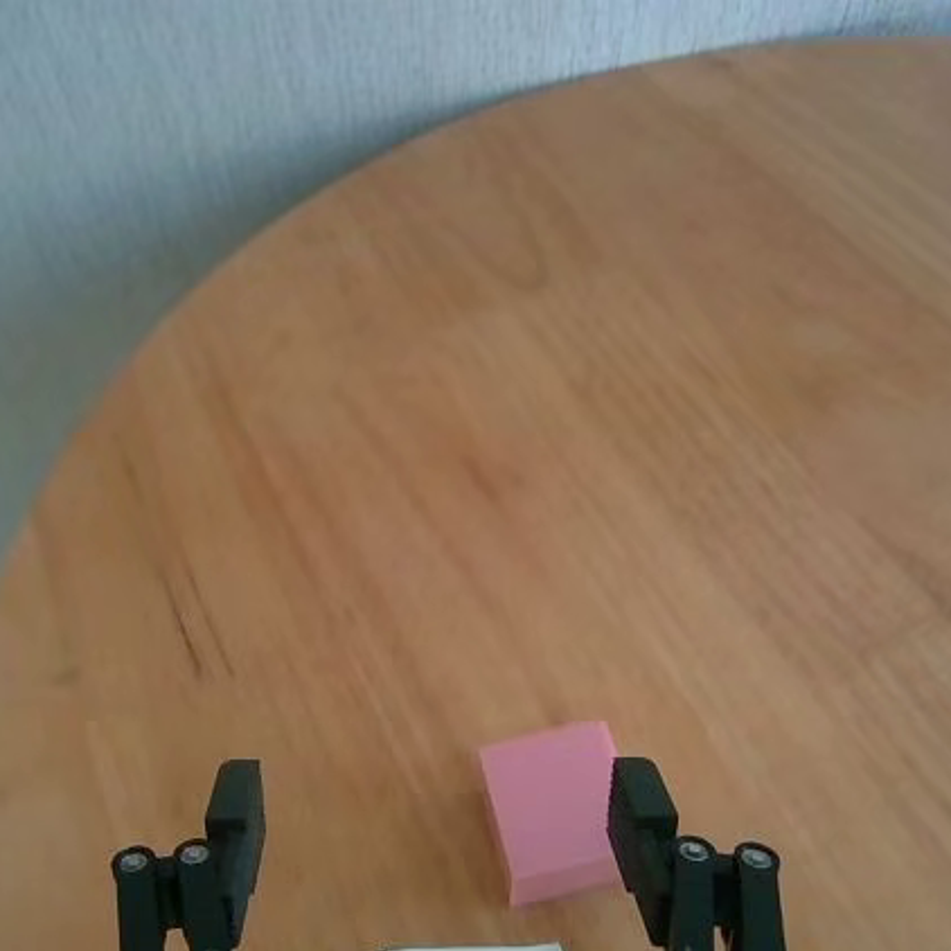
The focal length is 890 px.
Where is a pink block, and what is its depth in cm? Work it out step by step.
Location: (550, 778)
Endpoints: (543, 732), (576, 891)
Size in the image = √((576 − 543)² + (891 − 732)²) = 162 px
Actual size ≈ 3.7 cm
Depth = focal length × actual size ÷ size in the image = 890 × 3.7 ÷ 162 = 20.3 cm
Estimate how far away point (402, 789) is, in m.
0.229
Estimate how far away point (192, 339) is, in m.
0.329
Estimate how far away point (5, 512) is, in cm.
57.7
